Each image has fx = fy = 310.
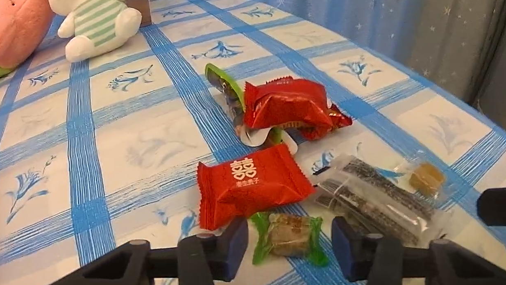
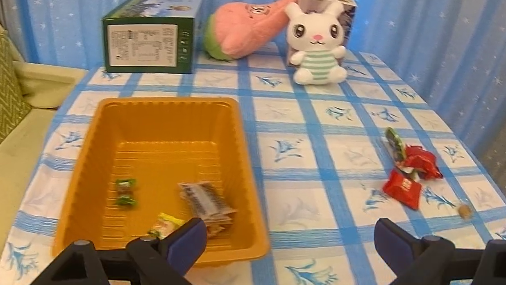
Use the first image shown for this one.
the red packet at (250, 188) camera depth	17 cm
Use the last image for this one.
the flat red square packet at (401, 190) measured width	4 cm
